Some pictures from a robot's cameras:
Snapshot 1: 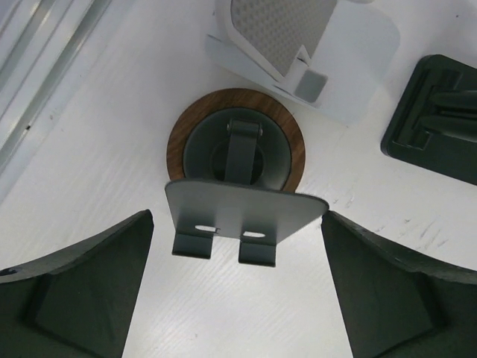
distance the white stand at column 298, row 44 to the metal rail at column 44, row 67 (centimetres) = 16
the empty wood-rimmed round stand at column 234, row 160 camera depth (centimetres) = 17
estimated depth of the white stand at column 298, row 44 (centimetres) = 12
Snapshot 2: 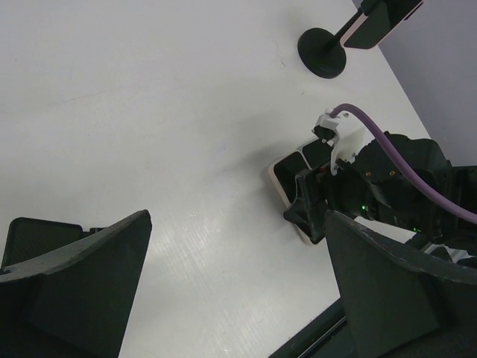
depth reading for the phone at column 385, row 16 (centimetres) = 45
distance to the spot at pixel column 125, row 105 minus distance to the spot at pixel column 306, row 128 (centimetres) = -11
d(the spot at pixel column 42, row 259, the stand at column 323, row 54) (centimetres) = 62
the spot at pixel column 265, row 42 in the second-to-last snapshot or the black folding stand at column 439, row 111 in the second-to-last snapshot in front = spot at pixel column 265, row 42 in the second-to-last snapshot
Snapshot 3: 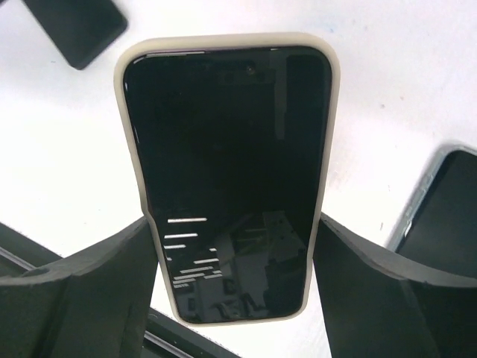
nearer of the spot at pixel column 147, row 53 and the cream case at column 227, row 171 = spot at pixel column 147, row 53
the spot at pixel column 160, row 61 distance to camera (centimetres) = 9
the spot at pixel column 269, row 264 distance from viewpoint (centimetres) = 13
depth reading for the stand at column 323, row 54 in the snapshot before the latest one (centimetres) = 59
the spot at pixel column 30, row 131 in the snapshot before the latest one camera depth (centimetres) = 37
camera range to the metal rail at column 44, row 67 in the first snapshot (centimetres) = 19
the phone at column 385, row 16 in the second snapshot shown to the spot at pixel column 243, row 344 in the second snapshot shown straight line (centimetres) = 53
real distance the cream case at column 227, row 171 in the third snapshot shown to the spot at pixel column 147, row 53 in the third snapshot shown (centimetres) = 5
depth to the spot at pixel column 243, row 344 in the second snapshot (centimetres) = 40
